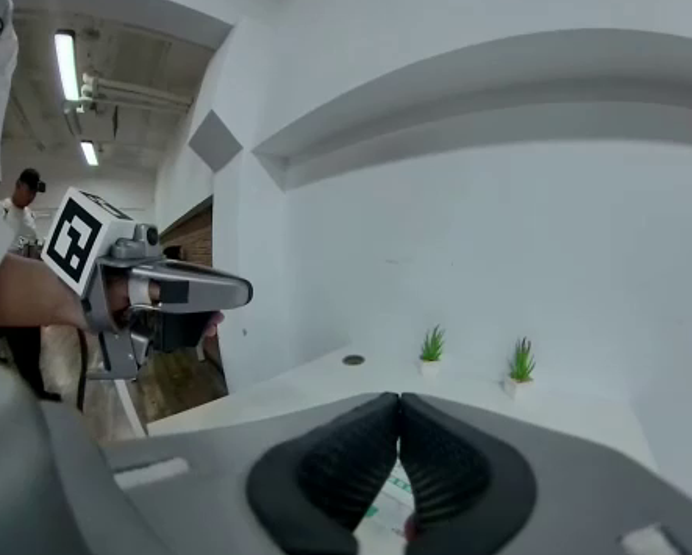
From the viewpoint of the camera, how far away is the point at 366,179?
2.319 feet

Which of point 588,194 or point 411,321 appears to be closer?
point 588,194

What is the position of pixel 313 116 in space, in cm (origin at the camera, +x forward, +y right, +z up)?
(66.0, -11.9, 49.3)

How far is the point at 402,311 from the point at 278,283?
634 mm

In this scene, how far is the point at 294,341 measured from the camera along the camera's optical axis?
1.07 meters

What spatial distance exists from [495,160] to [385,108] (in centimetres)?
35.6

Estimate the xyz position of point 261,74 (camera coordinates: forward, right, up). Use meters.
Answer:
(0.880, -0.426, 0.903)

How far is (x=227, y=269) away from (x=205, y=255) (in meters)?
1.17

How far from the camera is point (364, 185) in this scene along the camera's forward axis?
71.4 cm

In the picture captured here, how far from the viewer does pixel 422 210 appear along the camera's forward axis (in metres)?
0.58

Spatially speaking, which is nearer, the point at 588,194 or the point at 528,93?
the point at 588,194

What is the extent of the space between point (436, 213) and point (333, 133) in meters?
0.50

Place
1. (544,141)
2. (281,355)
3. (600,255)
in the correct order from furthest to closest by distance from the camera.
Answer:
(281,355), (544,141), (600,255)

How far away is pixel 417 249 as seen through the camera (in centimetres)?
60.2

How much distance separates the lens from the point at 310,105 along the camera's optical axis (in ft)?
2.07

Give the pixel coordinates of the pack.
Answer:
[385,504]

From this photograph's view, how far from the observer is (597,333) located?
1.010 feet

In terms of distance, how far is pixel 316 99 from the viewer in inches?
24.07
